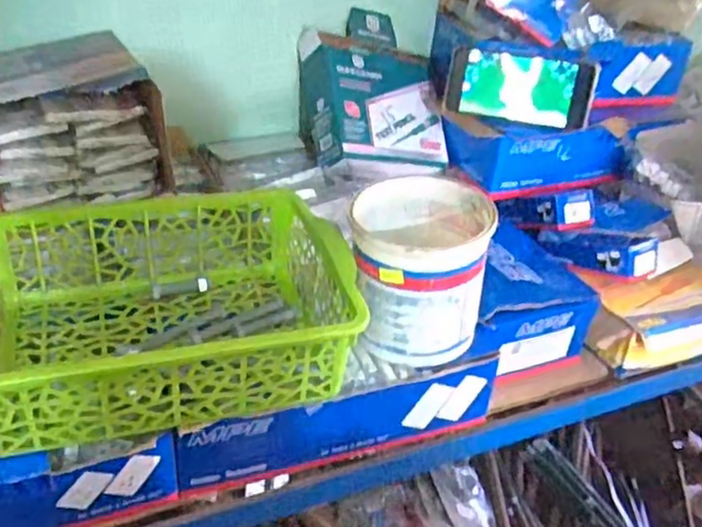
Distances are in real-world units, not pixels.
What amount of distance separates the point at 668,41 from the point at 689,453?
76.4cm

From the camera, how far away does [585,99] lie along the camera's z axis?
0.813 m

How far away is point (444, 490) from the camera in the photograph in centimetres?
107.8

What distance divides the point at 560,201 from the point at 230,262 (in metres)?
0.391

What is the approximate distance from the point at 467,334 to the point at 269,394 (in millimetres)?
187

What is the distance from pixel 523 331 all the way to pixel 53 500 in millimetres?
436

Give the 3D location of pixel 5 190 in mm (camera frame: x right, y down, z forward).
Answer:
(-349, -74, 668)

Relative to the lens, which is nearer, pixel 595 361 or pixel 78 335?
pixel 78 335

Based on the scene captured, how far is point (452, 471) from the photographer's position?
3.710 ft

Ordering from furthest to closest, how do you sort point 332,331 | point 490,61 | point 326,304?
point 490,61 → point 326,304 → point 332,331

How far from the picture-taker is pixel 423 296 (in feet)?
1.763

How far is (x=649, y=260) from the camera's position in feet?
2.431

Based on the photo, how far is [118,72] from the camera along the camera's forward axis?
65.5 centimetres

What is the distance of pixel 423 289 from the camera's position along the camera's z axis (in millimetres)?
533

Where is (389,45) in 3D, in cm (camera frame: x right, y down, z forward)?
(5.0, -28.9, 89.9)

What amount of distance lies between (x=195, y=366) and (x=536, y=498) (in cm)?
91.9

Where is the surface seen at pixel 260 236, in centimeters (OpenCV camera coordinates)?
(-8.9, -2.7, 65.8)

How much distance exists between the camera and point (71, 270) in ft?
2.012

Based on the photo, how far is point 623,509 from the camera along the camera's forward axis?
111.2 centimetres

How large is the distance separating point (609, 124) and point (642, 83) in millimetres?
115

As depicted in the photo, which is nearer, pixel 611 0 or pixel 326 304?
pixel 326 304

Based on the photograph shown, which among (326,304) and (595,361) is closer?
(326,304)

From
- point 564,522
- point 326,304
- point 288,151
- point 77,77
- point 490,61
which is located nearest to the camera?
point 326,304
